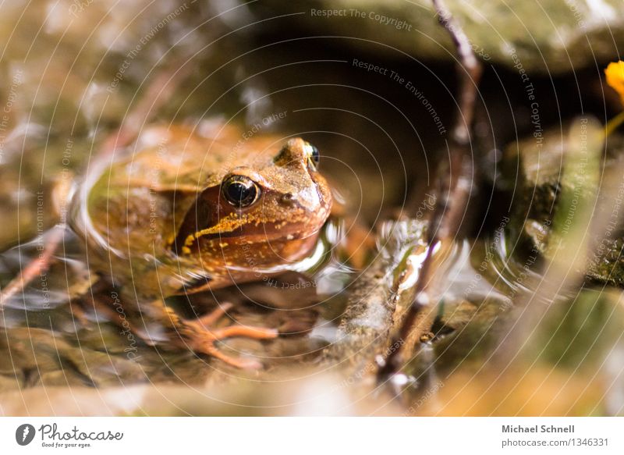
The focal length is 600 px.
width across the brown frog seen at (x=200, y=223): 3.9 cm
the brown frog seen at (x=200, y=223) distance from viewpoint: 9.4 cm
